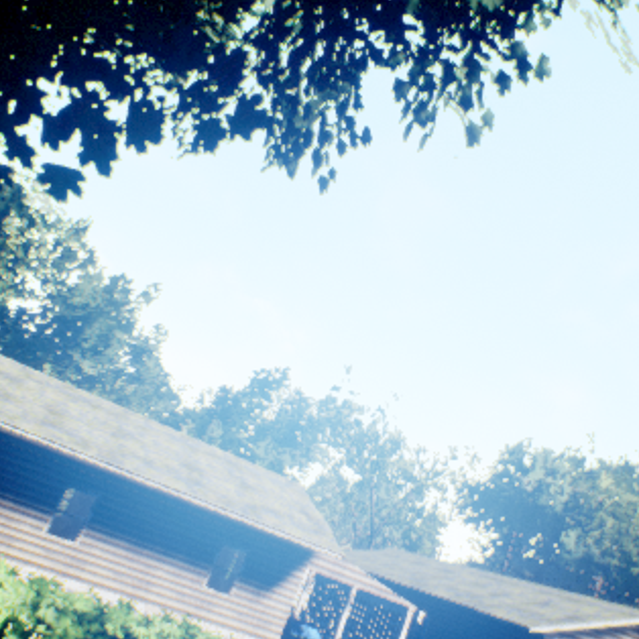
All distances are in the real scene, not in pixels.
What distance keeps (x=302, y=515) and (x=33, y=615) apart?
46.6 ft

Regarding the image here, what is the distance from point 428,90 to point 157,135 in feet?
15.8

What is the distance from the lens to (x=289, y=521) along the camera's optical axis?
21694mm

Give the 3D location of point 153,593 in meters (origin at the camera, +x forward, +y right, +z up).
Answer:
(19.89, -5.01, -8.45)

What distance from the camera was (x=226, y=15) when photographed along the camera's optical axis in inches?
430

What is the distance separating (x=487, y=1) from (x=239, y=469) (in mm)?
21202

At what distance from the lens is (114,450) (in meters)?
20.2

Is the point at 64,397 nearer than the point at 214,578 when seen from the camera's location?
Yes

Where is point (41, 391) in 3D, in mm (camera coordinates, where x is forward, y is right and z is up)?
(22499, -9127, -2513)

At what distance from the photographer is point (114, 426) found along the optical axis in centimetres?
2269

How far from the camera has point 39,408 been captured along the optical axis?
20.7 m

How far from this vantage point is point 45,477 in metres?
19.5

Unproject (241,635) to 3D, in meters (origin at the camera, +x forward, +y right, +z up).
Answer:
(20.47, -2.46, -10.21)

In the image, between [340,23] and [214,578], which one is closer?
[340,23]

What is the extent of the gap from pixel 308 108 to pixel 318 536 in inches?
597

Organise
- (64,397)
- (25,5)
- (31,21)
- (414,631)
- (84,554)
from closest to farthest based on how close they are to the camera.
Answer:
(31,21), (25,5), (84,554), (64,397), (414,631)

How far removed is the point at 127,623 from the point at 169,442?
542 inches

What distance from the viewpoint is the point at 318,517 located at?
23857mm

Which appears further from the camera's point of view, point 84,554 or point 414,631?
point 414,631

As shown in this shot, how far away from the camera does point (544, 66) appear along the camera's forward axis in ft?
27.7

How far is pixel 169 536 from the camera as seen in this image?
2041cm

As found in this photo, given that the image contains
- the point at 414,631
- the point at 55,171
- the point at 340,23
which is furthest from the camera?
the point at 414,631

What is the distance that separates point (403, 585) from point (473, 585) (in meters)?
3.29
